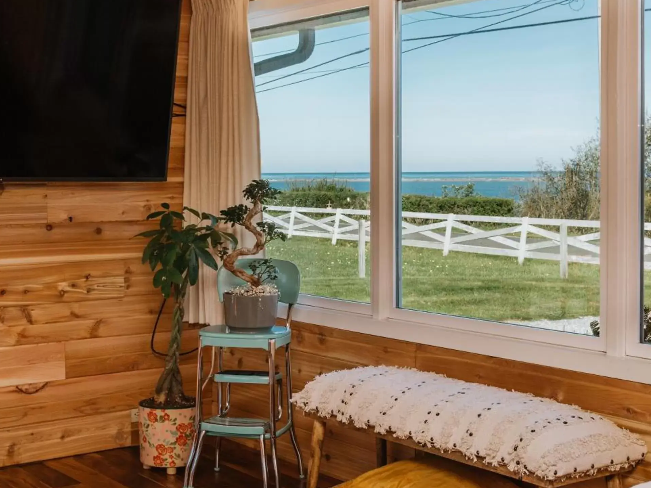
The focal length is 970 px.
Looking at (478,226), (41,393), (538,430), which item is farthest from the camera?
(41,393)

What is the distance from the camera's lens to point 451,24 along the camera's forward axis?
12.4 ft

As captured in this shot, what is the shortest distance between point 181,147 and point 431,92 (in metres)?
1.57

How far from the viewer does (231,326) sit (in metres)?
4.12

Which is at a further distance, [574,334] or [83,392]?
[83,392]

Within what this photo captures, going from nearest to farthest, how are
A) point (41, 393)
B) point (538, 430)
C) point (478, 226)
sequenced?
1. point (538, 430)
2. point (478, 226)
3. point (41, 393)

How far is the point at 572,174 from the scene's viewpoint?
339 centimetres

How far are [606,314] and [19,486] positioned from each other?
2568mm

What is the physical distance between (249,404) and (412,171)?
156 centimetres

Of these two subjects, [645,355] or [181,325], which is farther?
[181,325]

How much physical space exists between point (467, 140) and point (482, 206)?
0.27m

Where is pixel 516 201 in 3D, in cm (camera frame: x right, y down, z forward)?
(71, -16, 359)

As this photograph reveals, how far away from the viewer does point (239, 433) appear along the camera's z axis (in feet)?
13.3

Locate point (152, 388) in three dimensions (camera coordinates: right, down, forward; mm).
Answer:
(-874, 730, 4894)

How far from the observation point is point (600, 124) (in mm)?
3239

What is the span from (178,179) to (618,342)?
8.37 feet

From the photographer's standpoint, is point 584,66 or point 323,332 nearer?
point 584,66

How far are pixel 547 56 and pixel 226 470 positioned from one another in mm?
2291

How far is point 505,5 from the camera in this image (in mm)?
3585

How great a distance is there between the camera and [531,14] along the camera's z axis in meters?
3.50

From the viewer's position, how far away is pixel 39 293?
4555 mm

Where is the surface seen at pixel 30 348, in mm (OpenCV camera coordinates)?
(-1388, 491, 4536)

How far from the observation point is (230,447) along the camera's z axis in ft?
15.6
